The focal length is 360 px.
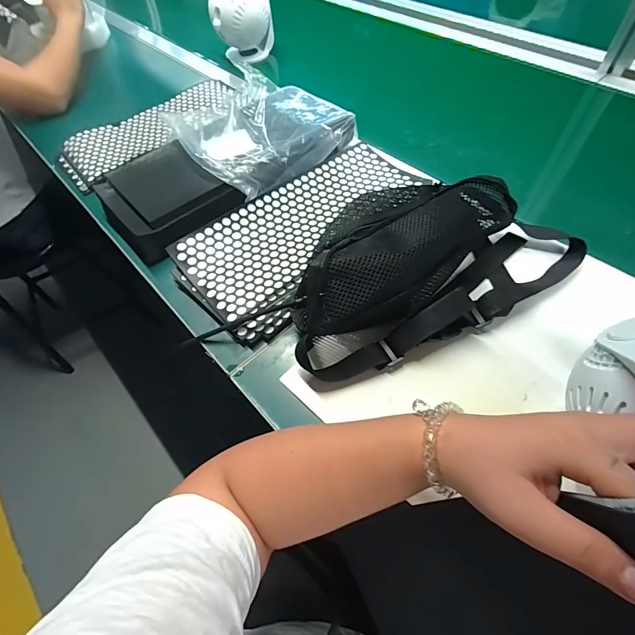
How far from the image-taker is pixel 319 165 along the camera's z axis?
0.50 metres

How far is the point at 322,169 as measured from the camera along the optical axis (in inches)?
19.59

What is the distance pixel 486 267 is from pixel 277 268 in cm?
24.3

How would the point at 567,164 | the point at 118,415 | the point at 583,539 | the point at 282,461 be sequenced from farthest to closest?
the point at 118,415
the point at 567,164
the point at 282,461
the point at 583,539

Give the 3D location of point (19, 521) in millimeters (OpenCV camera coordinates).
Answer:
(-845, 579, 1007)

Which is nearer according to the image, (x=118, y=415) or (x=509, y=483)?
(x=509, y=483)

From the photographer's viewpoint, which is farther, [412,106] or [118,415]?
[118,415]

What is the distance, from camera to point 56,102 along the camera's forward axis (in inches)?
26.40

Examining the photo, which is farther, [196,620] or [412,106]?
[412,106]

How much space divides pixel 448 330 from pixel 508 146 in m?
0.69

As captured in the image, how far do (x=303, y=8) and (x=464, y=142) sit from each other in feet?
1.81

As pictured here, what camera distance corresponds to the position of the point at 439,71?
2.914 feet

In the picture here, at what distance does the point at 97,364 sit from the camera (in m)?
1.24

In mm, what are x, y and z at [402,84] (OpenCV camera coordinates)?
(227, -621, 947)

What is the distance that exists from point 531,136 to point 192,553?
3.127ft

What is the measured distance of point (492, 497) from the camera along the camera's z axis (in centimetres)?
18.2

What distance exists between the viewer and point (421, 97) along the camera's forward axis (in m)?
0.93

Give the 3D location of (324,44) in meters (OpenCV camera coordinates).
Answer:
(0.019, -0.744, 0.968)

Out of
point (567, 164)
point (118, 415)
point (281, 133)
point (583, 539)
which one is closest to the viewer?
point (583, 539)

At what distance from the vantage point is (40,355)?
122.9cm

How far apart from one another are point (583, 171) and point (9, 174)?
4.113 feet

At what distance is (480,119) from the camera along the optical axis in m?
0.85

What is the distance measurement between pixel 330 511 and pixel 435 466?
0.09 m
